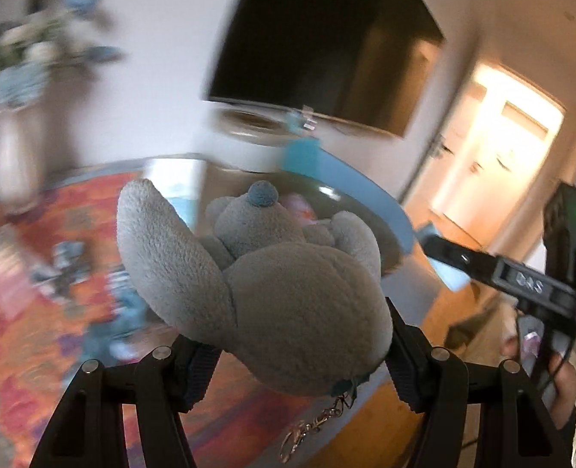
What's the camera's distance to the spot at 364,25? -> approx. 50.2 cm
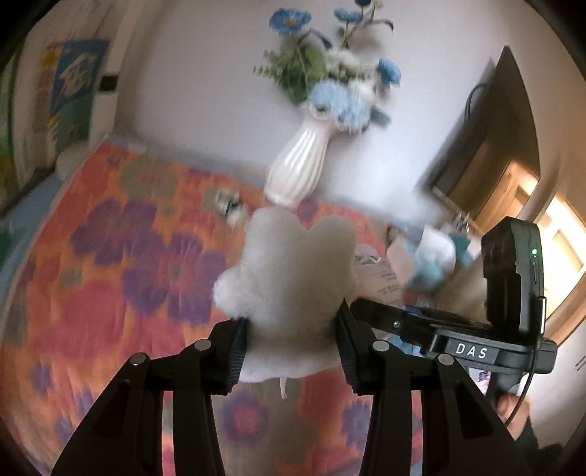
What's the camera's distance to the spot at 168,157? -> approx. 32.0 cm
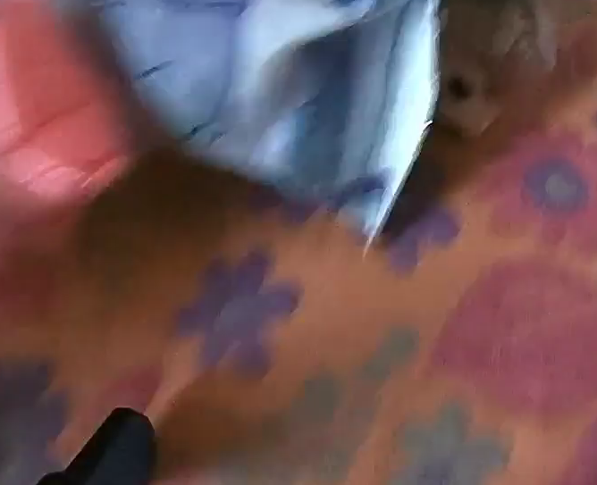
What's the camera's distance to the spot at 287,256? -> approx. 12.7 cm
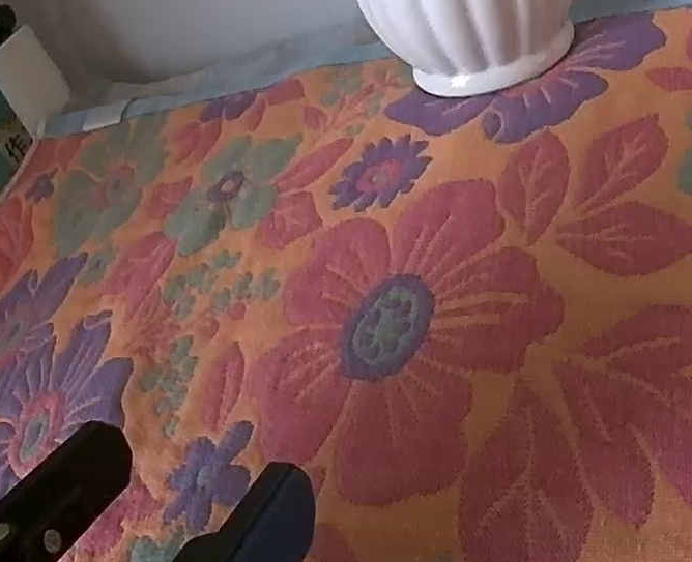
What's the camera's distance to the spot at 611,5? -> approx. 25.8 cm
